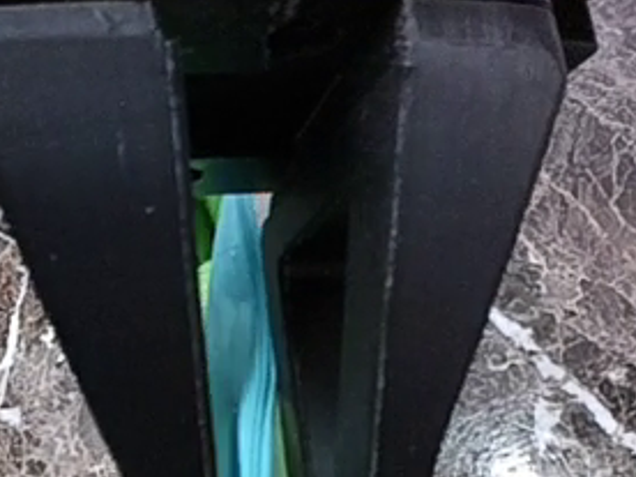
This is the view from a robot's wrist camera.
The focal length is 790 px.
<question>Distance of pixel (542,31) from camera < 2 inches?</question>
<answer>No.</answer>
<question>Pixel (542,31) to pixel (72,252), how far? A rough figure will do. Tell me briefly.</question>
<answer>2 inches or so.</answer>
<question>i need the depth for pixel (399,427)
A rough figure will do. Tell me briefly.</question>
<answer>Maybe 3 inches.</answer>
<question>depth of pixel (482,213)
A rough figure will do. Tell me briefly.</question>
<answer>Pixel (482,213) sits about 3 inches away.</answer>
<question>Would pixel (614,293) be more than 20 inches from the camera in this shot?</question>
<answer>No.</answer>
